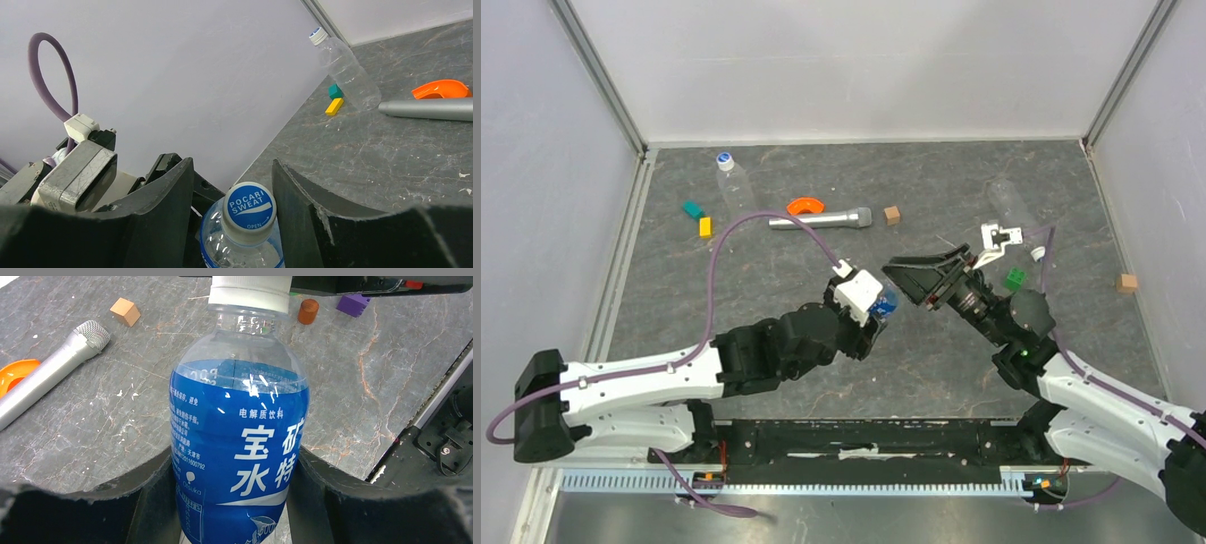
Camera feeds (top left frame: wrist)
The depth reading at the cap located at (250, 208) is 0.130 m.
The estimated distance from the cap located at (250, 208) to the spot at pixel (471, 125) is 0.407 m.
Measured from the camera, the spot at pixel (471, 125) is 0.351 m away.
